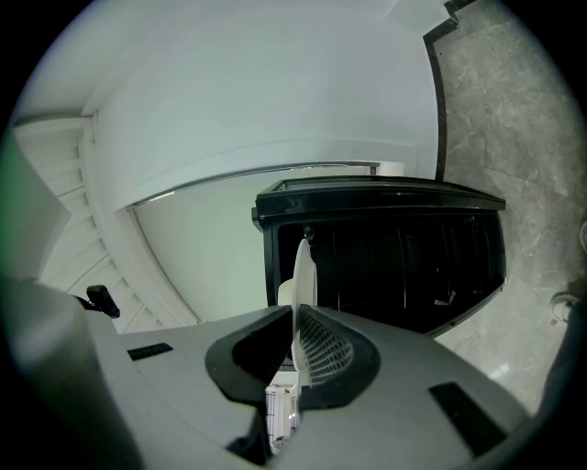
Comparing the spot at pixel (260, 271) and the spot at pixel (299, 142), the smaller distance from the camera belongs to the spot at pixel (299, 142).
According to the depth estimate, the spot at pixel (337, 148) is 66.3 cm from the camera.
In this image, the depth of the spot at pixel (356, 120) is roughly 56.9 cm.
